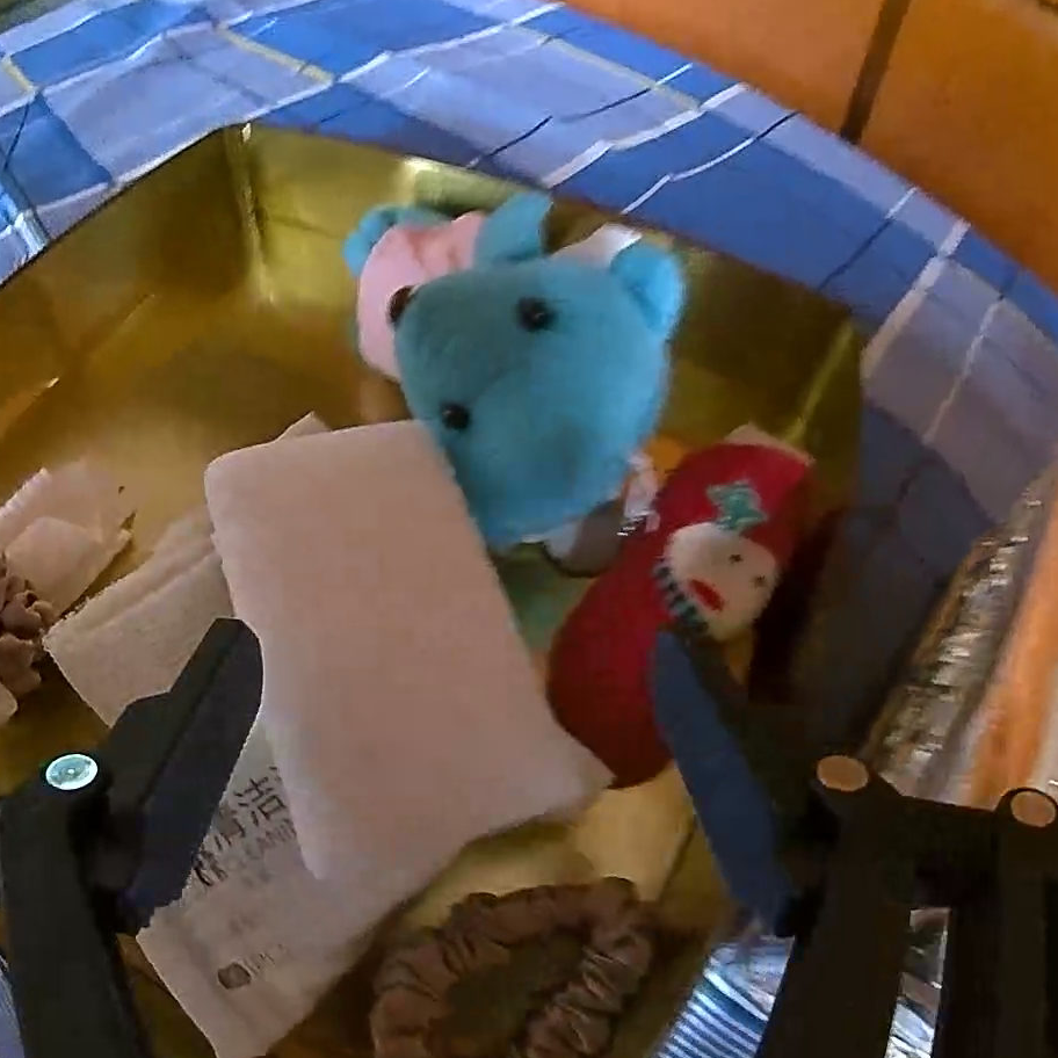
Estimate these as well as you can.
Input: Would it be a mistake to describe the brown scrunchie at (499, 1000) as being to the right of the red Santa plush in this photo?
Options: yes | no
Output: yes
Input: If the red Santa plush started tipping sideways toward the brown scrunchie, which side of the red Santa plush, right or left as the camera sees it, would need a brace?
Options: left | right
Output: left
